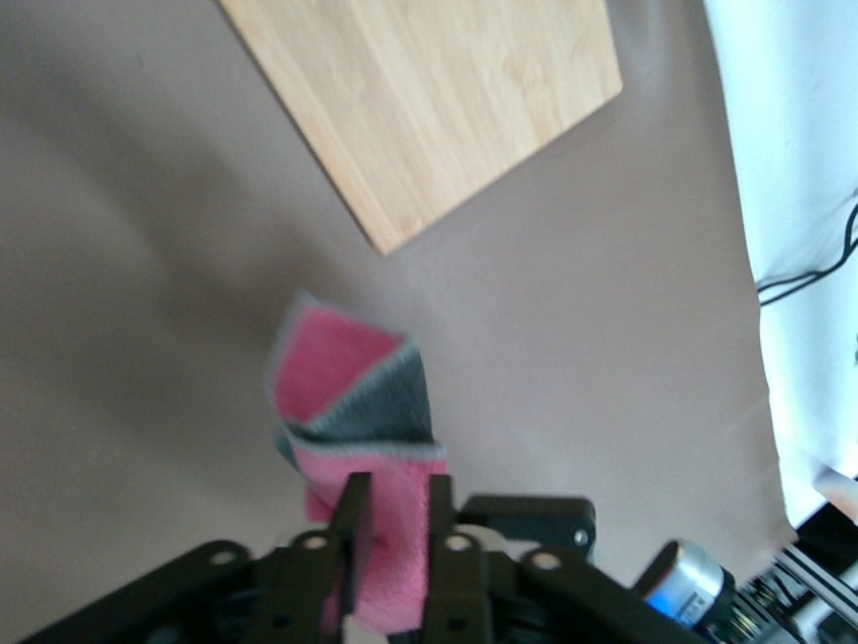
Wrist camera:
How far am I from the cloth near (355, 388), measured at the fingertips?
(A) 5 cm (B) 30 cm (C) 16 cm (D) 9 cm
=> A
